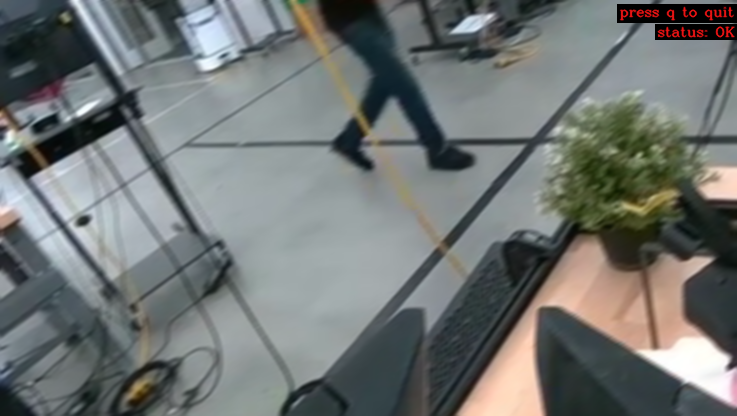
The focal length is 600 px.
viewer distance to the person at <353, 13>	9.5 ft.
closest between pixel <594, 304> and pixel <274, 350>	Pixel <594, 304>.
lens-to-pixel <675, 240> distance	1.4 ft.
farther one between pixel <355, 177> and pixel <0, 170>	Pixel <355, 177>.
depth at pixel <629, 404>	0.2 ft.
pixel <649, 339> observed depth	2.1 ft.
